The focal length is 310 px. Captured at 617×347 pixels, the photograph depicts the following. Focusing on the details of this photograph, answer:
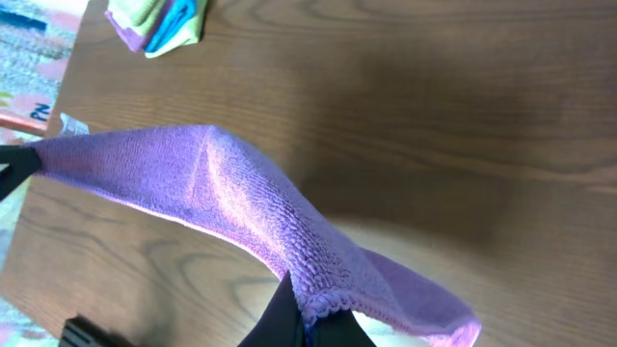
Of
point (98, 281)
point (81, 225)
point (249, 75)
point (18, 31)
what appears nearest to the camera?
point (249, 75)

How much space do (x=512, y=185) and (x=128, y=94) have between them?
73.3 cm

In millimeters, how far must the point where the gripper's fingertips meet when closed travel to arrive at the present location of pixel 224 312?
434

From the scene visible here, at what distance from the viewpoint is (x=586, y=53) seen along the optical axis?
1.089ft

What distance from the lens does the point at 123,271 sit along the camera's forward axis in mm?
586

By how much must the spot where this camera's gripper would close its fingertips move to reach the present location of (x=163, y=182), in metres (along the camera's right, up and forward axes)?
(-0.097, 0.028, 0.118)

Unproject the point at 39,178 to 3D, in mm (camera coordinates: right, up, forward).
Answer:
(-681, -17, 791)

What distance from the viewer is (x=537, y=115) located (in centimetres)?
34.1

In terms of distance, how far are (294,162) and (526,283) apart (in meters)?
0.312

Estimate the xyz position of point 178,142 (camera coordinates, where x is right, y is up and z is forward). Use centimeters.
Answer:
(-8.8, 2.1, 21.7)

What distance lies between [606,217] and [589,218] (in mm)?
13

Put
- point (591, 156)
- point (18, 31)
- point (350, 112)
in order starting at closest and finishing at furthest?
1. point (591, 156)
2. point (350, 112)
3. point (18, 31)

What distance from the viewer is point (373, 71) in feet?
1.435

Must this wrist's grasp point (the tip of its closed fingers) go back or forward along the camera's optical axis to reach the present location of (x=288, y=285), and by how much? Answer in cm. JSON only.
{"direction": "back", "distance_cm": 1.7}

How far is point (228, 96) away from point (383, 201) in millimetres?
327

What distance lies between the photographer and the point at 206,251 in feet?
1.666

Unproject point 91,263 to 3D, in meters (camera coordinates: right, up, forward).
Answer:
(-0.439, -0.187, 0.634)

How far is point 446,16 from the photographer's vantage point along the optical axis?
40.6 centimetres

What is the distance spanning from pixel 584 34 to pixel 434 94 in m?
0.160

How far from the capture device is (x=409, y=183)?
387mm

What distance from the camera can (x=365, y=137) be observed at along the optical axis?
1.391 ft

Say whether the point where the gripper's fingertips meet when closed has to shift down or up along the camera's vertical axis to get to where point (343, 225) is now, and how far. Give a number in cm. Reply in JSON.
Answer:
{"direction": "down", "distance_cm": 3.5}

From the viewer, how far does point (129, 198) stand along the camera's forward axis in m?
0.218

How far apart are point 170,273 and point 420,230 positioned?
41.7cm

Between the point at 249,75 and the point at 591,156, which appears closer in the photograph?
the point at 591,156

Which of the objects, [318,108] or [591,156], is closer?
[591,156]

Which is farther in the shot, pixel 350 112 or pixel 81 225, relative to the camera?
pixel 81 225
